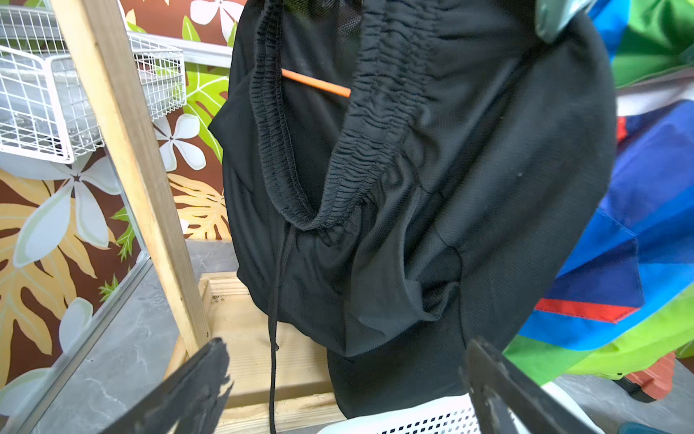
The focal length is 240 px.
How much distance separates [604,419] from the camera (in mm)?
396

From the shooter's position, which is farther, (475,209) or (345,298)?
(345,298)

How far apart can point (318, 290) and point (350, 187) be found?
15.7 centimetres

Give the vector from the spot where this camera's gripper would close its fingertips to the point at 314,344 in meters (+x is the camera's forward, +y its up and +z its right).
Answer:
(0.334, -0.163, -0.055)

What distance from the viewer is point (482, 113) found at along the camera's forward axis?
140mm

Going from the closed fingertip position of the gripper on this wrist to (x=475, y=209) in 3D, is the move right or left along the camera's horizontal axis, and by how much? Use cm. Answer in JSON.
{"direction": "right", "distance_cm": 8.3}

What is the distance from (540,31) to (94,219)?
66.8 centimetres

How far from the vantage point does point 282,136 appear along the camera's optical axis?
290 mm

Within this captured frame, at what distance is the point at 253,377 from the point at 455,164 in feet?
1.321

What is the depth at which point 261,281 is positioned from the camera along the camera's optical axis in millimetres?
407

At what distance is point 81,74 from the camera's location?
16.8 cm

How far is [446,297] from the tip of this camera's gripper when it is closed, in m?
0.114

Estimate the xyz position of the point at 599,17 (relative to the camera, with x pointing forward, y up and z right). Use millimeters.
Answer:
(123, 94, 129)

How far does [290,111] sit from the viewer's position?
0.931 ft

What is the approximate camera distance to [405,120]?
169 millimetres

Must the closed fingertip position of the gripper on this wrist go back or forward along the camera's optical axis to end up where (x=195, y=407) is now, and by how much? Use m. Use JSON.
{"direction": "back", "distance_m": 0.017}

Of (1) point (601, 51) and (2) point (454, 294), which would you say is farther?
(2) point (454, 294)

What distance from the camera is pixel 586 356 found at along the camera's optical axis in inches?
7.21

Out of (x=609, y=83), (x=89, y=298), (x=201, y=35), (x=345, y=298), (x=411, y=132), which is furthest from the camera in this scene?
(x=89, y=298)

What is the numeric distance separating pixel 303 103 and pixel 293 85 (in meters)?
0.022

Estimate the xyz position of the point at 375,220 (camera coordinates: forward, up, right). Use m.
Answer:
(0.211, -0.004, 0.026)

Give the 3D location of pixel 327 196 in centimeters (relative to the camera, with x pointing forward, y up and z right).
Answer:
(21.7, 1.5, -1.6)

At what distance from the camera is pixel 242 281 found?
46.2cm

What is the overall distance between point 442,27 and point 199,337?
0.444 meters

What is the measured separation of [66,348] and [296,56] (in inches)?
22.84

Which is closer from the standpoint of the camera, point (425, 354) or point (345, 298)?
point (425, 354)

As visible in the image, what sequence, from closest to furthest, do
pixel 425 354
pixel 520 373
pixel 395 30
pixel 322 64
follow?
pixel 520 373 < pixel 395 30 < pixel 425 354 < pixel 322 64
